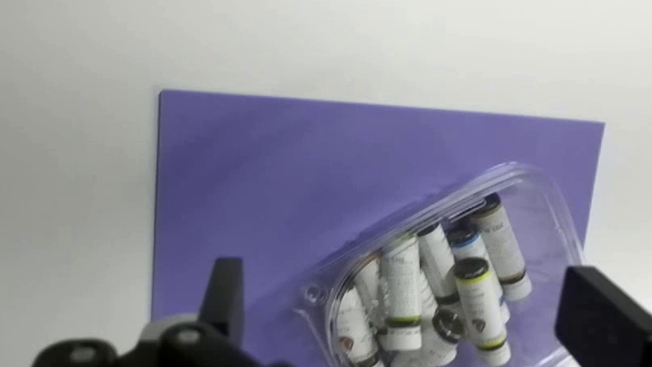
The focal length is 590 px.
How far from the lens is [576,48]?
0.440m

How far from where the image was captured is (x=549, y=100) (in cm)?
44.1

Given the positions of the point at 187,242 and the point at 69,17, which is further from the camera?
the point at 187,242

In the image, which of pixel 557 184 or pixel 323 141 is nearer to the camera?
pixel 323 141

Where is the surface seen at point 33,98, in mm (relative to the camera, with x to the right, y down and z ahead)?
(-170, -49, 338)

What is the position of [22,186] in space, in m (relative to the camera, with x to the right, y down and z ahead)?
(-0.181, 0.002, 0.344)

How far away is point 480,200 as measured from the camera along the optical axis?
0.420 metres

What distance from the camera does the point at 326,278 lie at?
16.14 inches

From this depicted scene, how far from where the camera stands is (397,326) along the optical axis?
0.381m

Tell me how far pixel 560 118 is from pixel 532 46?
0.188 ft

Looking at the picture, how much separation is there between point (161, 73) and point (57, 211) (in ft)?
0.343

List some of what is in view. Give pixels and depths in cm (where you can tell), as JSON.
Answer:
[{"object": "purple sheet", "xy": [258, 181], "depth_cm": 38.6}, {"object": "clear container", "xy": [539, 207]}]

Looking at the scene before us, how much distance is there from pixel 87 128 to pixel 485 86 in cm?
26.6

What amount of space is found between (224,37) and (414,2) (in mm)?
128

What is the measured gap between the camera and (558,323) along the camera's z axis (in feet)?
0.531

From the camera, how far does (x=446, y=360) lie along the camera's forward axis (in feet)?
1.374

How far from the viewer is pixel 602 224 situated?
1.555ft

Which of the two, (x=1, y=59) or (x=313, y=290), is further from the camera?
(x=313, y=290)
